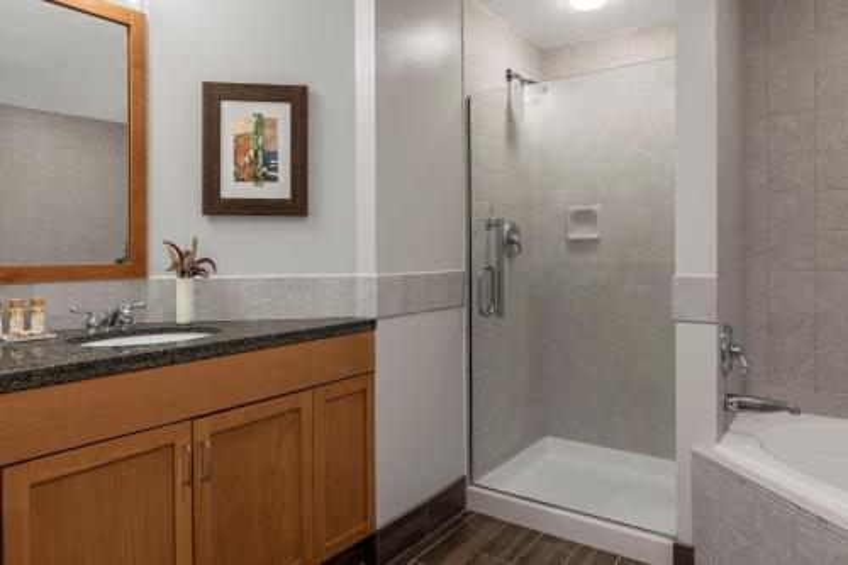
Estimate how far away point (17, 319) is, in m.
1.694
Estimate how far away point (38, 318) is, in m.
1.741
